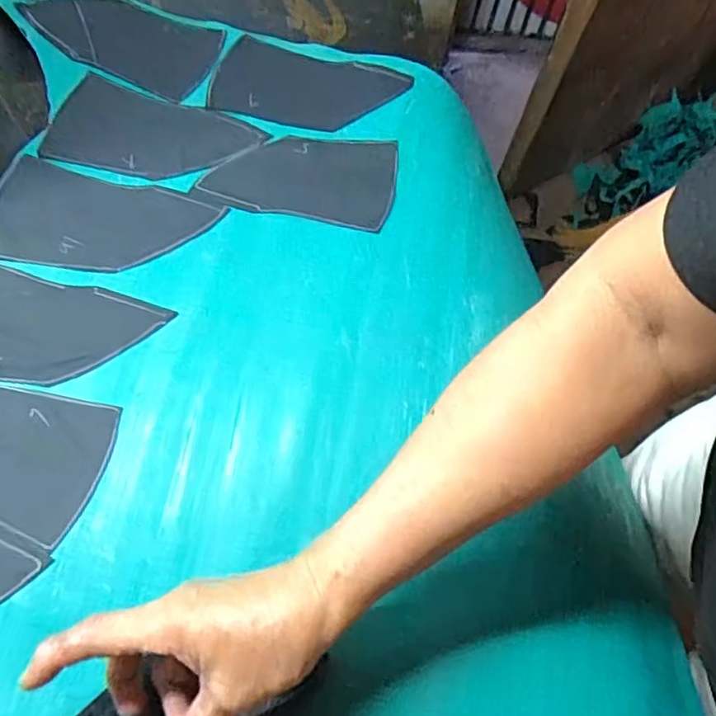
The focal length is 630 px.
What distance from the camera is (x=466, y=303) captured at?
0.480 meters

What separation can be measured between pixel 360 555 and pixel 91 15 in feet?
1.845

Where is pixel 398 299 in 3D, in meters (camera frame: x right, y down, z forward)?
(0.031, -0.045, 0.483)

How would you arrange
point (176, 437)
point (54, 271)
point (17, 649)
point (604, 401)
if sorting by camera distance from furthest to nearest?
1. point (54, 271)
2. point (176, 437)
3. point (17, 649)
4. point (604, 401)

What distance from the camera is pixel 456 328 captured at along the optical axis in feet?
1.544

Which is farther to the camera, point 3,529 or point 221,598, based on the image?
point 3,529

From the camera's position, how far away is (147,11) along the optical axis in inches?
24.02

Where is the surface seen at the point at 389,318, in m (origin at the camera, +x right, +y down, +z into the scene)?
(0.024, -0.030, 0.476)

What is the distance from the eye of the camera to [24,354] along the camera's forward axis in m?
0.448

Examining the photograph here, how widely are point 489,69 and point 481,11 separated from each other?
18.9 centimetres

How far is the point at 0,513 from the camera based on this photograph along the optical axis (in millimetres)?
401

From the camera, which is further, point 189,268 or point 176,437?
point 189,268

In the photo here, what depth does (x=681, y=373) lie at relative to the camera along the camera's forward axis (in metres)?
0.295

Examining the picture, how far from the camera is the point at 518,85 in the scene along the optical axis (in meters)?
1.594

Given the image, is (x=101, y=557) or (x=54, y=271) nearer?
(x=101, y=557)

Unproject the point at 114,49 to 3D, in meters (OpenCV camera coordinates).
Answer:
(-0.225, -0.284, 0.583)

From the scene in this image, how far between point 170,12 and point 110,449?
448mm

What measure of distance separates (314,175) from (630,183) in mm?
1097

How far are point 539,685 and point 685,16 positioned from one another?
1287 mm

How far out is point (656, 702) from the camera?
15.94 inches

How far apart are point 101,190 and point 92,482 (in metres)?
0.244

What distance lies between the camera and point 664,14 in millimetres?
1172

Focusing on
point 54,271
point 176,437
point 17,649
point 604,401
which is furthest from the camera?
point 54,271
